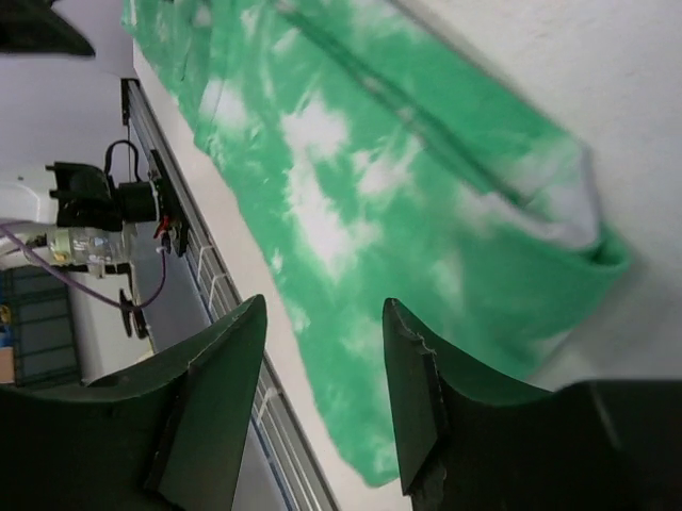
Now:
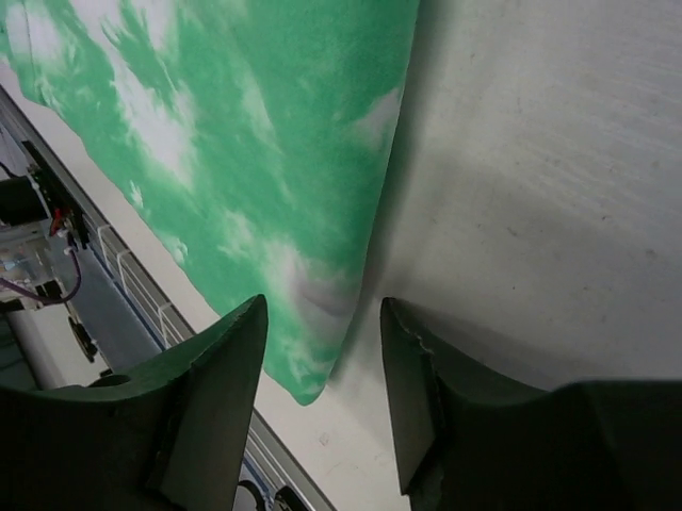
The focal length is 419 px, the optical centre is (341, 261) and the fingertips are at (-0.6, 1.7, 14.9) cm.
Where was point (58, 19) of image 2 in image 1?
[250, 105]
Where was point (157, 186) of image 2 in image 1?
[301, 264]
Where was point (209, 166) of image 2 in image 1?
[365, 276]
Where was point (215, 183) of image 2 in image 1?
[365, 291]
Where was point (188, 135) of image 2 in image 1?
[355, 246]
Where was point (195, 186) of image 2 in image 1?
[341, 282]
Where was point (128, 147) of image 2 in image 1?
[283, 223]
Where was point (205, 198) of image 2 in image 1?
[346, 295]
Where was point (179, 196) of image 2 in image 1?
[321, 281]
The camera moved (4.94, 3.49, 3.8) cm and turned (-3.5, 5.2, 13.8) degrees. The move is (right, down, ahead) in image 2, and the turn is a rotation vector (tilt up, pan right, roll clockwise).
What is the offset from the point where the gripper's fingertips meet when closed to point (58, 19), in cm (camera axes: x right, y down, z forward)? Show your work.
Same point in image 1: (250, 105)
Lens distortion: small
Corrected for the turn = (250, 105) rotated by (3.5, -5.2, -13.8) degrees = (167, 103)
Disparity in x = 167 - 58 = 109 px
Pixels from centre = 167 - 341 = -174 px
Depth = (focal length * move right - pixels from centre * move ahead) / disparity = (419 * 4.94 - (-174) * 3.8) / 109 = (2069.86 - (-661.2)) / 109 = 2731.06 / 109 = 25.1 cm
Right of the camera ~ -17.2 cm
Down from the camera ~ -14.8 cm
From the fingertips = (right, down, depth) - fingertips = (-17.2, -14.8, 25.1) - (-0.6, 1.7, 14.9) = (-16.6, -16.5, 10.2) cm
Is that point where the fingertips would close? no
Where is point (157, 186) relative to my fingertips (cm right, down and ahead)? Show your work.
Same point in image 1: (301, 264)
Lens distortion: small
Corrected for the turn = (301, 264) rotated by (3.5, -5.2, -13.8) degrees = (261, 253)
Disparity in x = 261 - 157 = 104 px
Pixels from centre = 261 - 341 = -80 px
Depth = (focal length * move right - pixels from centre * move ahead) / disparity = (419 * 4.94 - (-80) * 3.8) / 104 = (2069.86 - (-304)) / 104 = 2373.86 / 104 = 22.8 cm
Right of the camera = (x - centre x) * depth / focal length = (157 - 341) * 22.8 / 419 = -10.0 cm
Down from the camera = (y - centre y) * depth / focal length = (186 - 261) * 22.8 / 419 = -4.1 cm
From the fingertips = (right, down, depth) - fingertips = (-10.0, -4.1, 22.8) - (-0.6, 1.7, 14.9) = (-9.4, -5.8, 7.9) cm
Is that point where the fingertips would close? no
